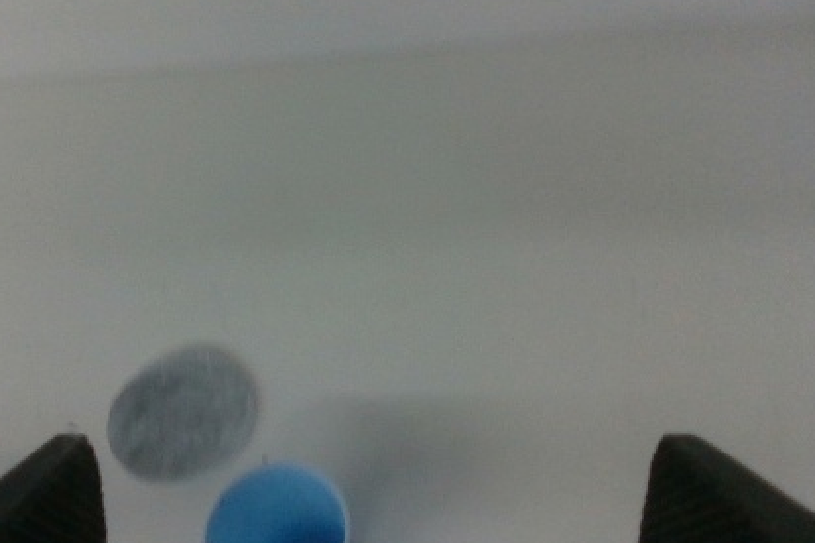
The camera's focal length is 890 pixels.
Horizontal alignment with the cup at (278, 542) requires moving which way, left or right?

Left.

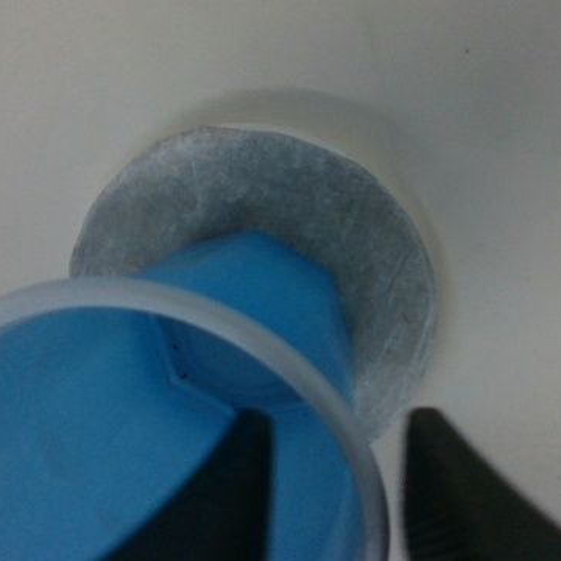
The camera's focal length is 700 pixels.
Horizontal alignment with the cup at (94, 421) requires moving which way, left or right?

Left.

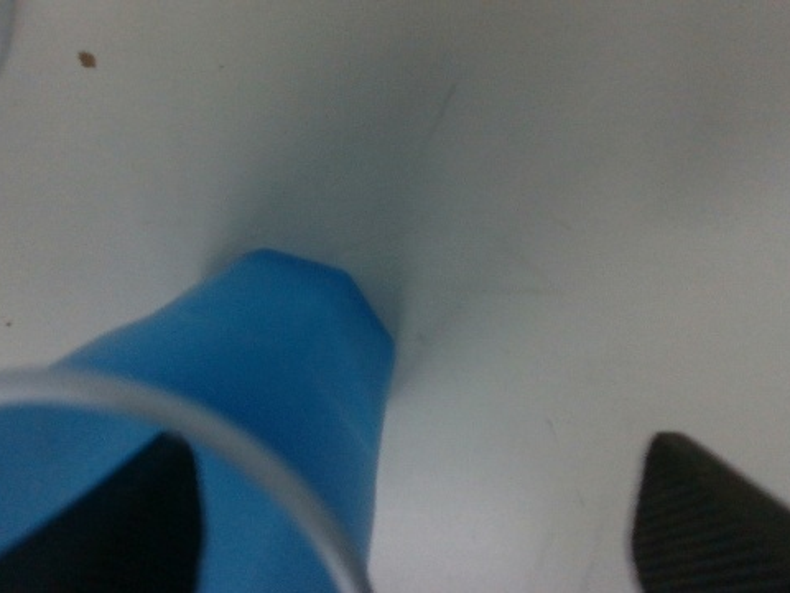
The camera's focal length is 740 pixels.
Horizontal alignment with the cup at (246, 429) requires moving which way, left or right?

Left.

